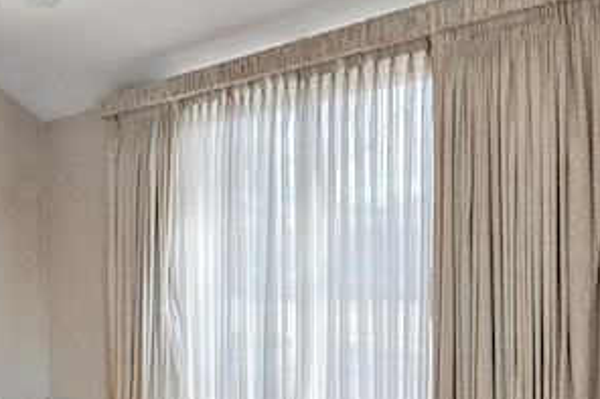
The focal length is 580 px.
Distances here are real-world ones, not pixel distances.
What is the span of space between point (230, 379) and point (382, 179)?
1.47 metres

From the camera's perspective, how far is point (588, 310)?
2.37 m

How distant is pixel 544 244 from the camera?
2462mm

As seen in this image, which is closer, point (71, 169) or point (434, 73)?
point (434, 73)

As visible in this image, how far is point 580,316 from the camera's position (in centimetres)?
237

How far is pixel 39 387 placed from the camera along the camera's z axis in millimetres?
4290

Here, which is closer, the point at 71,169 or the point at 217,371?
the point at 217,371

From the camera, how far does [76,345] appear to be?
13.9 ft

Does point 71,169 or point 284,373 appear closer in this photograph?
point 284,373

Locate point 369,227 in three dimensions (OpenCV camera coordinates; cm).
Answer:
(33, 15, 295)

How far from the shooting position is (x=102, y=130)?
4.22 m

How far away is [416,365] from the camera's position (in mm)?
2765

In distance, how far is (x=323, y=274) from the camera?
309 cm

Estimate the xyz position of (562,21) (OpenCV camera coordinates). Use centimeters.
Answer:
(100, -68, 256)

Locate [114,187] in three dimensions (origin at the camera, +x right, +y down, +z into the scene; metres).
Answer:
(-1.30, -0.08, 3.94)

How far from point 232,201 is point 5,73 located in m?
2.09

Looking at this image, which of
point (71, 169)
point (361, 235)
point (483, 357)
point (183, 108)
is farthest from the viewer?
point (71, 169)

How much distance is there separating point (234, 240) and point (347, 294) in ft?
2.67

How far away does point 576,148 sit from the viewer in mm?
2456

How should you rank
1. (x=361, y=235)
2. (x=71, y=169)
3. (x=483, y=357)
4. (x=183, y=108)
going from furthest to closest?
(x=71, y=169), (x=183, y=108), (x=361, y=235), (x=483, y=357)

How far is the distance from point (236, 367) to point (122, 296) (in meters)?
1.01

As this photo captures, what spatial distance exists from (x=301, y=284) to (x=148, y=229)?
1.18 m

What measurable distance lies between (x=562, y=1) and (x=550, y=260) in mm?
1019
